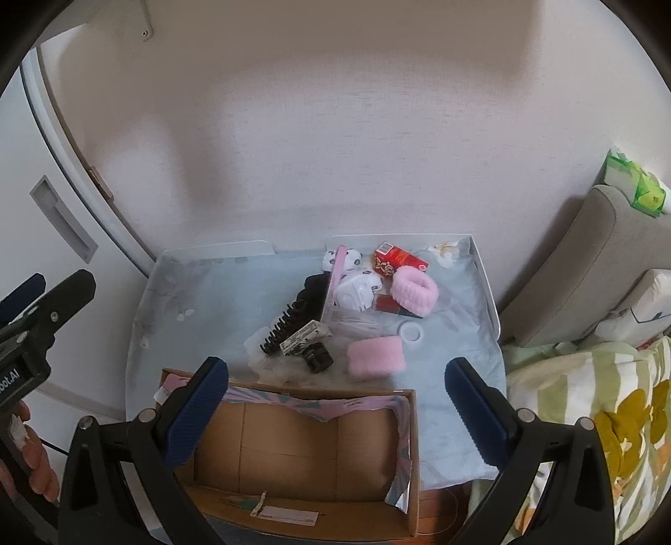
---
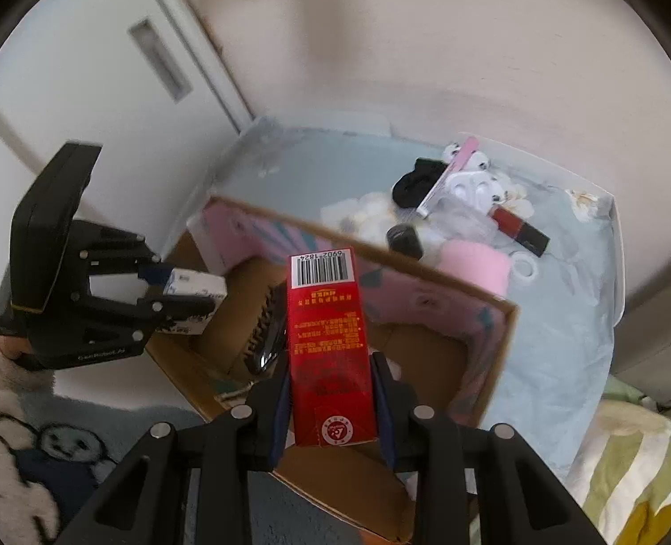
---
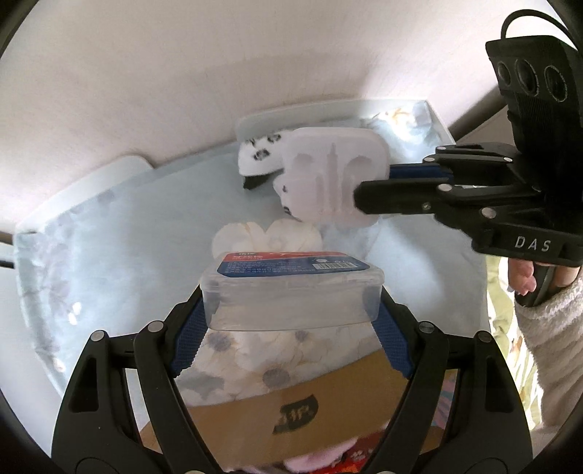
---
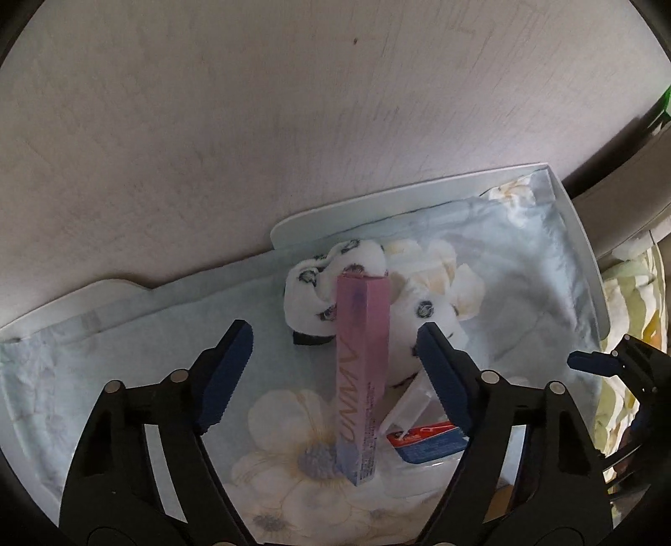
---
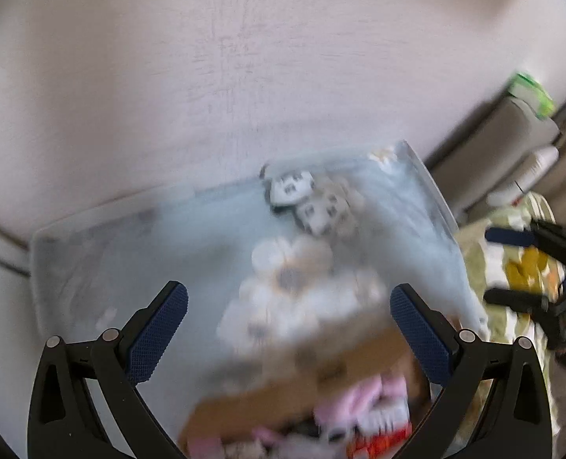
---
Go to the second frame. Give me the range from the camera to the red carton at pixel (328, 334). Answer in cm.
Close to 10.2 centimetres.
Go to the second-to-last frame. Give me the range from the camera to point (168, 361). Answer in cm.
13.0 centimetres from the camera.
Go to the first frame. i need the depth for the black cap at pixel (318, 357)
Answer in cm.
33.0 centimetres or so.
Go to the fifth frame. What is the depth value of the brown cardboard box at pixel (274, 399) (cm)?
Its depth is about 18.5 centimetres.
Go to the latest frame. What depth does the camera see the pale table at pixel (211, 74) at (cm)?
15.1 centimetres.
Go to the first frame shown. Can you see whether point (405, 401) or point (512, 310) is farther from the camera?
Point (512, 310) is the more distant one.
